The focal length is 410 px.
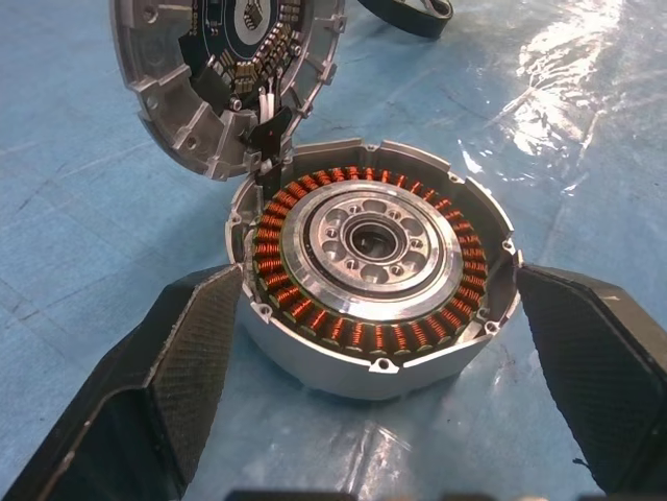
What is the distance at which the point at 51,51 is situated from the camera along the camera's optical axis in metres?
0.23

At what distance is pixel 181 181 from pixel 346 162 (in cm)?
7.4

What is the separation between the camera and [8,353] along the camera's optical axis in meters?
0.12

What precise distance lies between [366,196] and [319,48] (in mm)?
53

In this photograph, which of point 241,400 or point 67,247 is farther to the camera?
point 67,247

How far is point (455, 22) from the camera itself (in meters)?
0.31

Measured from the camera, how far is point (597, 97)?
27.0cm

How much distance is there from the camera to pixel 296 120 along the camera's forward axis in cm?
14.1

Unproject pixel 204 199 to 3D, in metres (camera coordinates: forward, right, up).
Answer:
(0.171, -0.055, 0.022)

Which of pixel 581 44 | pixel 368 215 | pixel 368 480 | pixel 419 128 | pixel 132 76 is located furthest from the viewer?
pixel 581 44

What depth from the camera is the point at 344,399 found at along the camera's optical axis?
12.6 centimetres

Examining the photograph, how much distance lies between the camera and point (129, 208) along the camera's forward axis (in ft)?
0.54

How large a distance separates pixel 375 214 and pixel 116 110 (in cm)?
15.2

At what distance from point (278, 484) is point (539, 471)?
0.07m

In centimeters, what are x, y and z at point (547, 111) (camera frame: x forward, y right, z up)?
(25.1, 12.9, 8.7)

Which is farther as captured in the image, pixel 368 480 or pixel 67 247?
pixel 67 247

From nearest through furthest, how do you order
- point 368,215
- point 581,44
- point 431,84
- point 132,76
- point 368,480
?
point 132,76
point 368,480
point 368,215
point 431,84
point 581,44

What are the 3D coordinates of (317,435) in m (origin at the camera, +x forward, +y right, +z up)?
(0.117, -0.006, -0.053)

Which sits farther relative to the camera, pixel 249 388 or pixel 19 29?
pixel 19 29

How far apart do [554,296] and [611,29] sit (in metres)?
0.38

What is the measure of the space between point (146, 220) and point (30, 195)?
1.99 inches

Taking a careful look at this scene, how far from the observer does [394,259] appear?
0.420 feet

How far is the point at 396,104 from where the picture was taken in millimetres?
230
